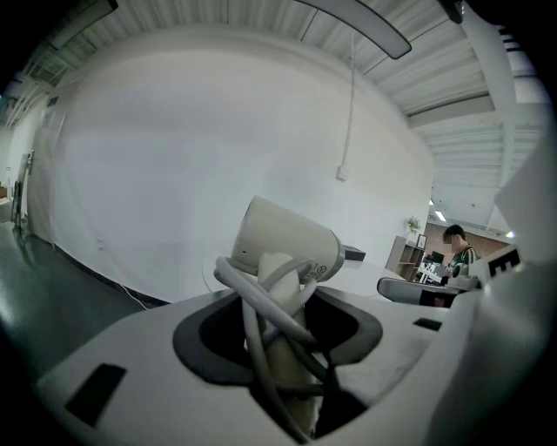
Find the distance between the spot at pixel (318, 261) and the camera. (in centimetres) 13 centimetres from the camera.
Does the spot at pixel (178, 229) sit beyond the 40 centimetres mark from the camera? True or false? True
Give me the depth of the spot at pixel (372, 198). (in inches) 39 inches.
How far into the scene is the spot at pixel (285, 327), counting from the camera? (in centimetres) Its depth is about 7 centimetres.
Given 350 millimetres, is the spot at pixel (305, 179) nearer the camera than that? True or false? False
